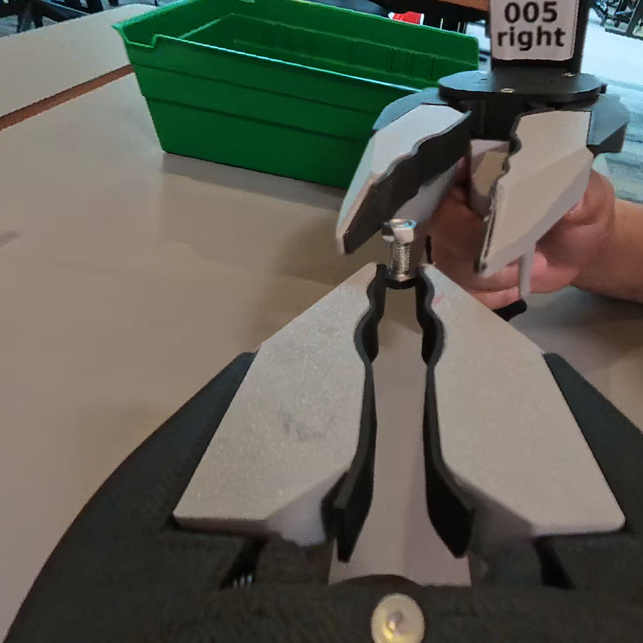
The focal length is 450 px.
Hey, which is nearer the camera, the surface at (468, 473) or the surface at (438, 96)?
The surface at (468, 473)
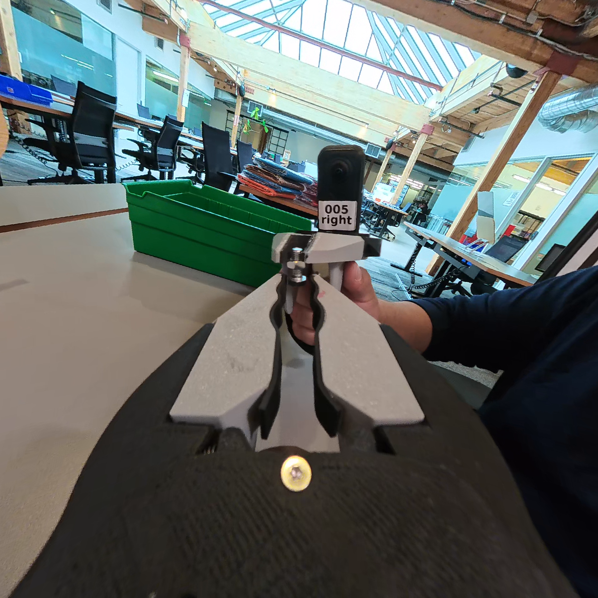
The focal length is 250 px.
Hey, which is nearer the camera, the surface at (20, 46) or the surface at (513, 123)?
The surface at (513, 123)
